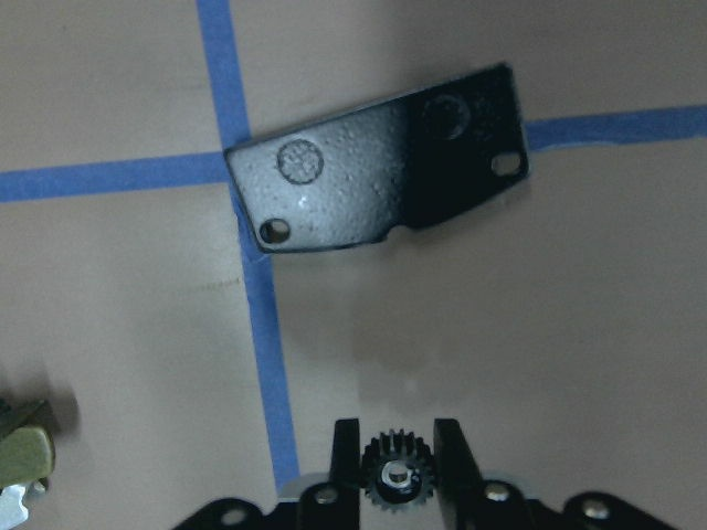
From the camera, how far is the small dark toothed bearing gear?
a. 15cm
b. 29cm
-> a
